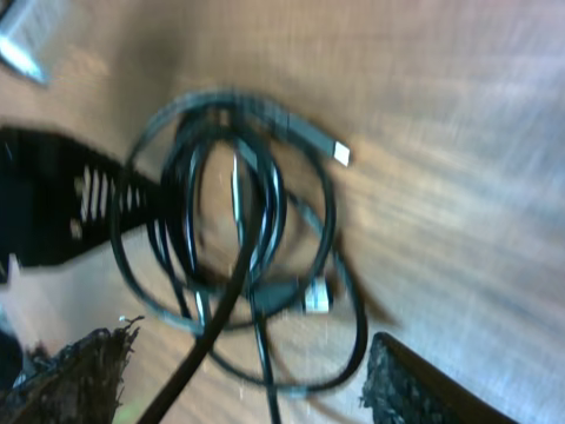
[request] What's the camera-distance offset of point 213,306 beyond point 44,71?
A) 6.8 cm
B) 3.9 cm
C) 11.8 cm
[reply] A
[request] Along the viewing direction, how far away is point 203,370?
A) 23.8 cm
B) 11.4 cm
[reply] A
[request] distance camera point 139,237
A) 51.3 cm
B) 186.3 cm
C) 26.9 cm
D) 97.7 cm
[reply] C
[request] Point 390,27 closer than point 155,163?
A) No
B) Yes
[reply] B
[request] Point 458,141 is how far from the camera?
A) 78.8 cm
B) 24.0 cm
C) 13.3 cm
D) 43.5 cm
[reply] C
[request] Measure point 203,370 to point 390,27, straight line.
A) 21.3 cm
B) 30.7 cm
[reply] A
